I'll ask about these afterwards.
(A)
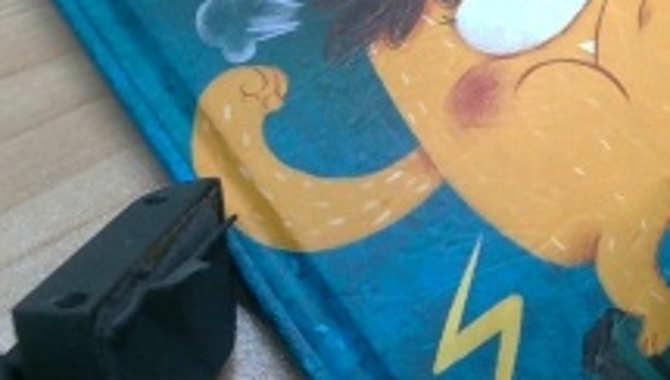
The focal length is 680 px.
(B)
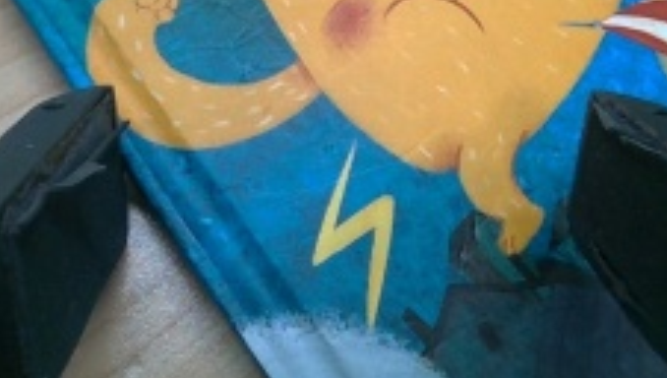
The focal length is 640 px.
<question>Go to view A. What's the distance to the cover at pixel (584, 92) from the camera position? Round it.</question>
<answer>~4 inches</answer>
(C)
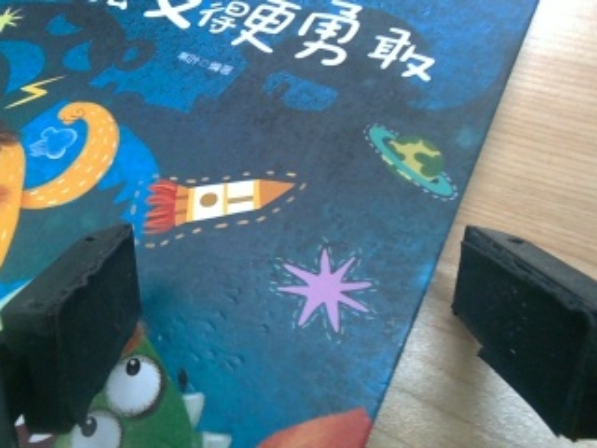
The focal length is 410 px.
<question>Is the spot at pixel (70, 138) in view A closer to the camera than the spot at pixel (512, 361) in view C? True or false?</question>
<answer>false</answer>
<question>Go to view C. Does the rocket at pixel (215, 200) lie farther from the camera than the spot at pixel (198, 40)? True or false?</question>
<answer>false</answer>
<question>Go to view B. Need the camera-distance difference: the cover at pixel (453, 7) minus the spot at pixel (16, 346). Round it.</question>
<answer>~2 inches</answer>
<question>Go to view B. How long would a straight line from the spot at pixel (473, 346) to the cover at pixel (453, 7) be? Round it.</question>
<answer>~2 inches</answer>
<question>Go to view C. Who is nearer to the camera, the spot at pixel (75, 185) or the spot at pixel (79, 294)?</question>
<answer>the spot at pixel (79, 294)</answer>
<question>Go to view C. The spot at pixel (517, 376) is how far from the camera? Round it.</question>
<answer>~3 inches</answer>
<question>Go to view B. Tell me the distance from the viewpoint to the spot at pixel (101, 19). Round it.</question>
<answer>~4 inches</answer>
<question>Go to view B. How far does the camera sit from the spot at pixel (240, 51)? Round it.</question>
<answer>~4 inches</answer>
